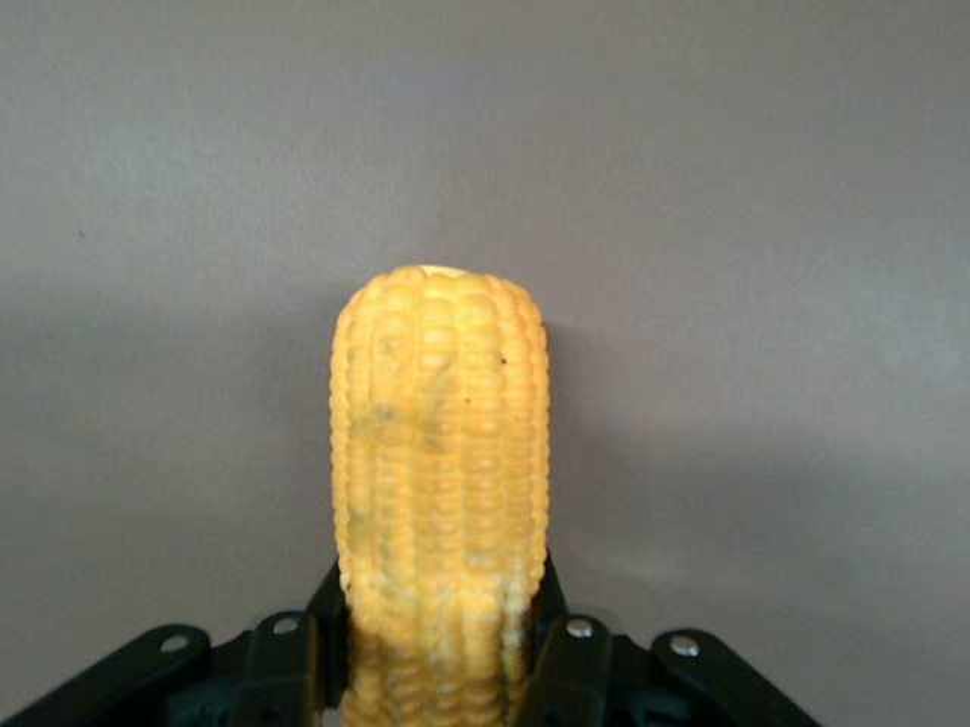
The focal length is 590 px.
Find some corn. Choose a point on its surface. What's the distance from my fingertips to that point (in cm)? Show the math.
Where the fingertips would meet: pixel (450, 579), depth: about 16.4 cm
Corn: pixel (440, 364), depth: about 11.8 cm
Forward = object depth - fingertip depth = 11.8 - 16.4 = -4.6 cm
Right of the fingertips: about 0.1 cm
Down from the fingertips: about -6.0 cm
Total distance = sqrt(forward^2 + right^2 + down^2) = sqrt((-4.6)^2 + 0.1^2 + (-6.0)^2) = 7.6 cm
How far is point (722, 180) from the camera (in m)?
0.163
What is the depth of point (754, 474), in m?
0.167
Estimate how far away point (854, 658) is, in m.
0.170
